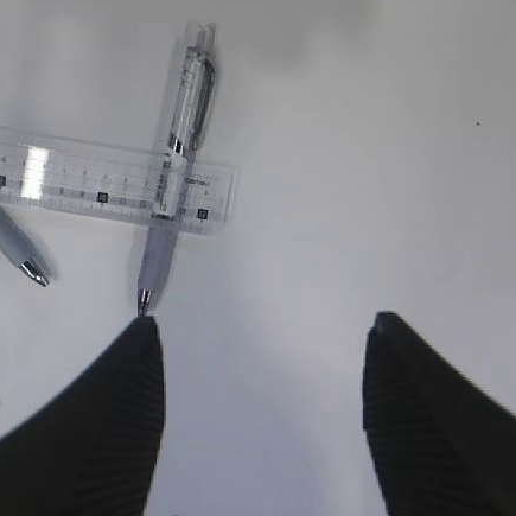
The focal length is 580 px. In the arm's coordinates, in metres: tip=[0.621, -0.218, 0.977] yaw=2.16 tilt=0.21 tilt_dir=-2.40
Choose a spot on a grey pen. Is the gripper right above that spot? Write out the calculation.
Grey pen: pixel (198, 71)
Where the gripper would land: (265, 181)
Offset right in the image ≈ -0.033 m
Offset up in the image ≈ 0.055 m
Image right, in the arm's axes = (cos(yaw), sin(yaw)) = (cos(2.16), sin(2.16)) = (-0.556, 0.831)
Image up, in the arm's axes = (-sin(yaw), cos(yaw)) = (-0.831, -0.556)
Move = offset right × image right + offset up × image up = -0.033 × (-0.556, 0.831) + 0.055 × (-0.831, -0.556) = (-0.027, -0.058) m
New position = tip + move = (0.621, -0.218) + (-0.027, -0.058) = (0.594, -0.276) m
Distance to move = √((-0.027)² + (-0.058)²) = 0.064 m
Lined up (within 0.02 m)? 0.064 ≥ 0.02, so no
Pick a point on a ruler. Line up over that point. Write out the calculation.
Ruler: pixel (21, 169)
Where the gripper would land: (265, 181)
Offset right in the image ≈ -0.122 m
Offset up in the image ≈ 0.008 m
Image right, in the arm's axes = (cos(yaw), sin(yaw)) = (cos(2.16), sin(2.16)) = (-0.556, 0.831)
Image up, in the arm's axes = (-sin(yaw), cos(yaw)) = (-0.831, -0.556)
Move = offset right × image right + offset up × image up = -0.122 × (-0.556, 0.831) + 0.008 × (-0.831, -0.556) = (0.061, -0.106) m
New position = tip + move = (0.621, -0.218) + (0.061, -0.106) = (0.682, -0.324) m
Distance to move = √(0.061² + (-0.106)²) = 0.122 m
Lined up to begin with (within 0.02 m)? 0.122 ≥ 0.02, so no
